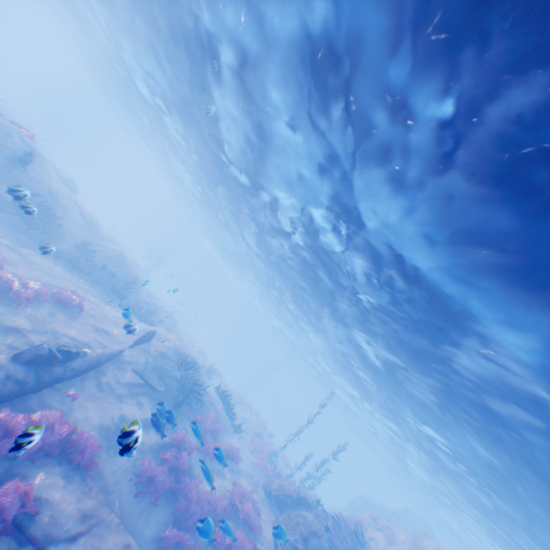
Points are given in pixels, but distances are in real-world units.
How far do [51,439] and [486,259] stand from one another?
1306 centimetres

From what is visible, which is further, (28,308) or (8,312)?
(28,308)

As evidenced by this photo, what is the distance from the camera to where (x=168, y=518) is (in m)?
9.98

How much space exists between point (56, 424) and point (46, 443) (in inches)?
20.7

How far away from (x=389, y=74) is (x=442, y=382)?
45.4 ft

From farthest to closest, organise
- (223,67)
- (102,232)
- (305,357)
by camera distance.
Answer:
1. (305,357)
2. (102,232)
3. (223,67)

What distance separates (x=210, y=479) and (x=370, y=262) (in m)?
10.1

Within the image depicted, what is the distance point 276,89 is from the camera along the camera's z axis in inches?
410

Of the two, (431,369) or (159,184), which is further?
(159,184)

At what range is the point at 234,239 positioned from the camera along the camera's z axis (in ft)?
111

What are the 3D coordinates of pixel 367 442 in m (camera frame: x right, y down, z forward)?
(16.23, 29.36, 48.31)

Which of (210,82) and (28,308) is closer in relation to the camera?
(28,308)

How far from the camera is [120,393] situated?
37.4ft

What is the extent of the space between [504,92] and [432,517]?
57523 millimetres

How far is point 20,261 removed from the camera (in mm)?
13055

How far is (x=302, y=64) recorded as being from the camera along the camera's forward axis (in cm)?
870

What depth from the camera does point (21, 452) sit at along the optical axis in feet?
10.7

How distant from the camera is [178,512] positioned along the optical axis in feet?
33.4

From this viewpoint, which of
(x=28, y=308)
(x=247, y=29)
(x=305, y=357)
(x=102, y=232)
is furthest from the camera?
(x=305, y=357)

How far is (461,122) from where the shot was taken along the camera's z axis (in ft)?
19.9

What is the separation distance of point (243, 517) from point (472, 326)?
12.6m

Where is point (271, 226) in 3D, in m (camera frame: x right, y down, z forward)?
(-0.28, -3.57, 20.22)

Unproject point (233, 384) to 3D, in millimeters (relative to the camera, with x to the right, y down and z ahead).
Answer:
(-7853, 20644, 51812)
